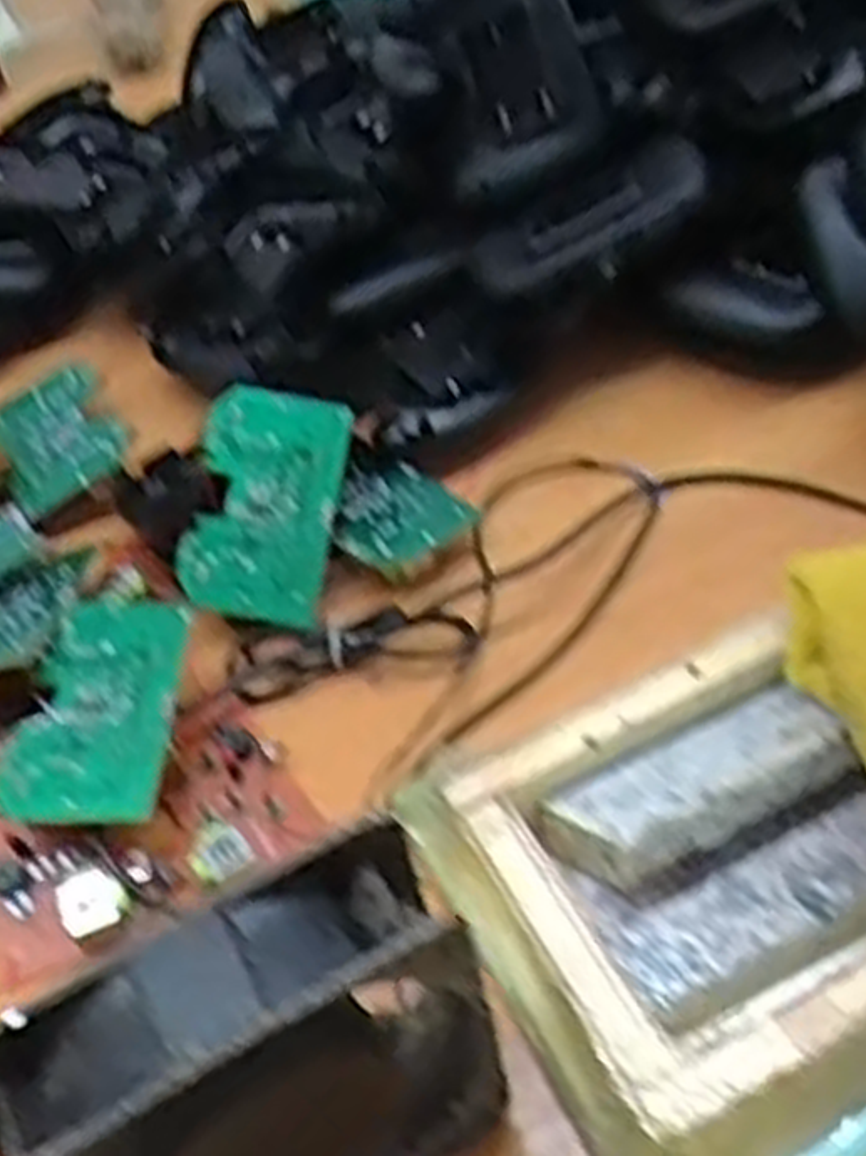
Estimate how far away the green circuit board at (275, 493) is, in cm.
54.0
